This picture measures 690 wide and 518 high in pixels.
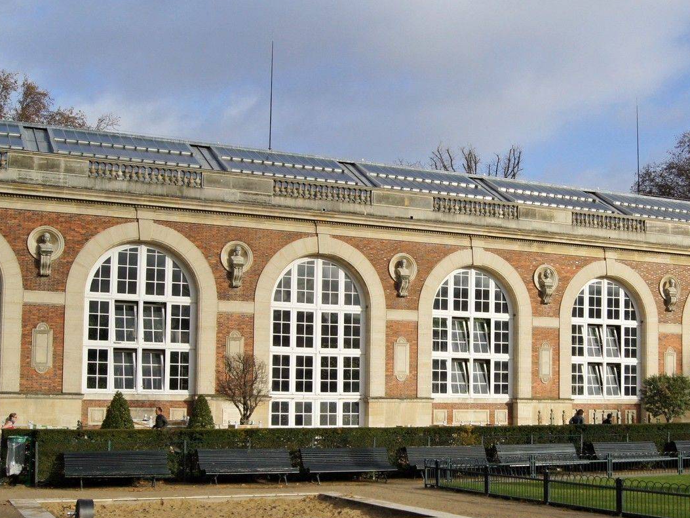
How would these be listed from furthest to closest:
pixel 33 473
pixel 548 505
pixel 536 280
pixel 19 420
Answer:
1. pixel 536 280
2. pixel 19 420
3. pixel 33 473
4. pixel 548 505

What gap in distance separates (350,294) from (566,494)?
15748mm

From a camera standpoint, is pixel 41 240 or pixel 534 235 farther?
pixel 534 235

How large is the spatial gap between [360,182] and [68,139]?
392 inches

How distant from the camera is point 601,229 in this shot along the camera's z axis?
129 feet

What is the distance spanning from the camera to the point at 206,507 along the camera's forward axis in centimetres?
2081

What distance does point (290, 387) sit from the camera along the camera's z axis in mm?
34447

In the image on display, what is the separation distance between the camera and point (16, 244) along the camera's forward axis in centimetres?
3186

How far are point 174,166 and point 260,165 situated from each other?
525 cm

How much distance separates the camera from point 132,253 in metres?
33.3

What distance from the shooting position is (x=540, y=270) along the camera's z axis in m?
37.8

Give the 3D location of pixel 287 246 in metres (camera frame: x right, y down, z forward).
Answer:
(-1.80, -0.37, 34.70)

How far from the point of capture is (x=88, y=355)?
32514mm

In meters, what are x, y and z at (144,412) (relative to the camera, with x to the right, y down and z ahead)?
(-5.93, 4.58, 32.22)

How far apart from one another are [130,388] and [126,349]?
119cm

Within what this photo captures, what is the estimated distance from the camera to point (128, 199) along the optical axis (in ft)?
108

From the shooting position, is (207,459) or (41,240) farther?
(41,240)

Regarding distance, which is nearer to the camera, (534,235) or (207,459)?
(207,459)

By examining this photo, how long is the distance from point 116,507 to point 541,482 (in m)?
8.68

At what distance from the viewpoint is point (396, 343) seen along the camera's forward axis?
35.6m

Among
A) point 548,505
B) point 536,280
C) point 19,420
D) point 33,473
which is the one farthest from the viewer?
point 536,280

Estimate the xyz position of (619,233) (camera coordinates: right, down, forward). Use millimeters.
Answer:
(10353, -983, 39386)

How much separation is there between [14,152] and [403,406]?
46.3 feet
